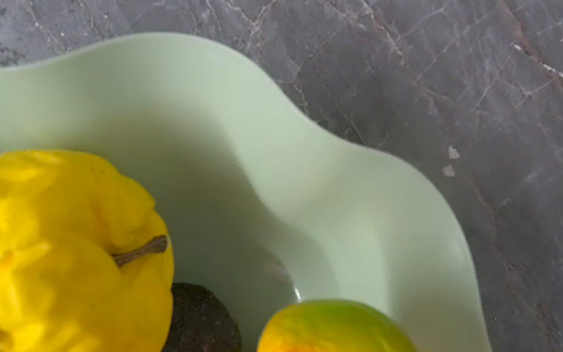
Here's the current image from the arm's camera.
closest to cam between the point at (259, 54) and the pale green fruit bowl at (144, 69)? Reply in plain English. Answer: The pale green fruit bowl at (144, 69), by the look of it.
Need to know the nearer one: the point at (216, 153) or the point at (25, 338). Reply in plain English. Answer: The point at (25, 338), it seems.
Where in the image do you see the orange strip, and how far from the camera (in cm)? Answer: I can't spot any orange strip.
